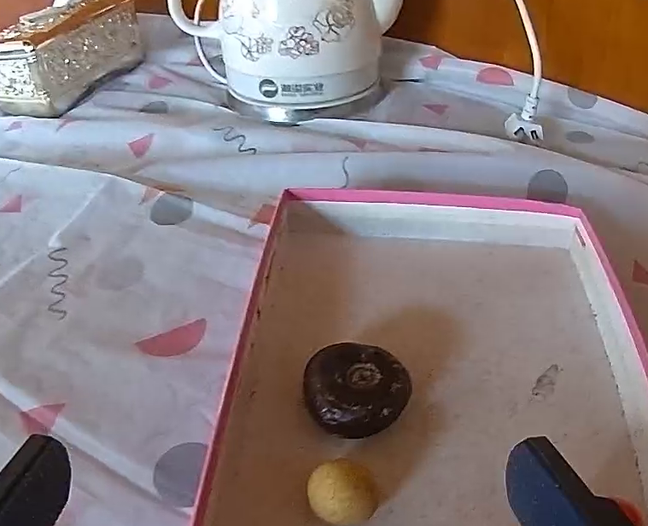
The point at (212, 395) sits 23.6 centimeters from the camera.
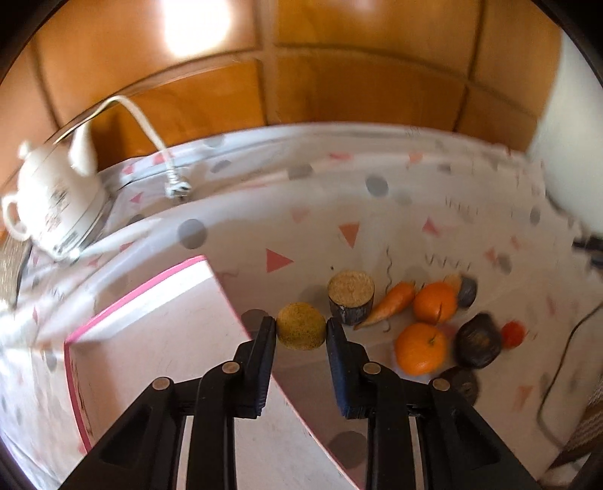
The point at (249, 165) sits 29.5 centimeters from the camera.
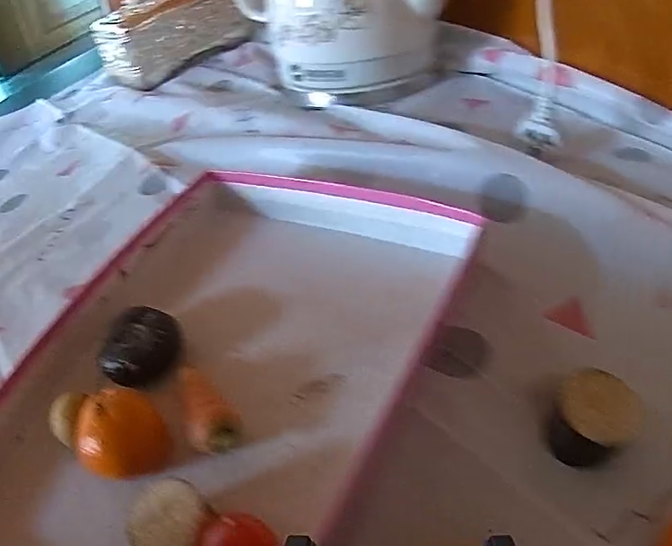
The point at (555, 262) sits 29.4 centimeters from the camera.
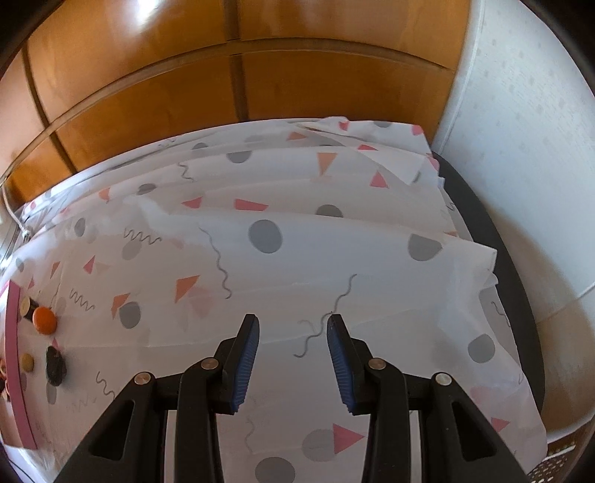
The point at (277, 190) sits 25.7 centimeters from the camera.
